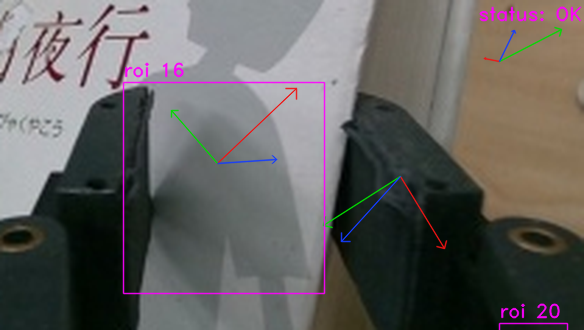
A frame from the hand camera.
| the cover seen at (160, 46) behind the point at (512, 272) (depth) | 4.0 centimeters |
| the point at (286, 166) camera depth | 9.0 centimeters |
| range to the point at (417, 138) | 8.2 centimeters |
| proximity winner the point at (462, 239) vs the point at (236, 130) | the point at (462, 239) |
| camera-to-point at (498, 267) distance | 6.8 centimeters |
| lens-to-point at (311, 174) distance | 8.8 centimeters |
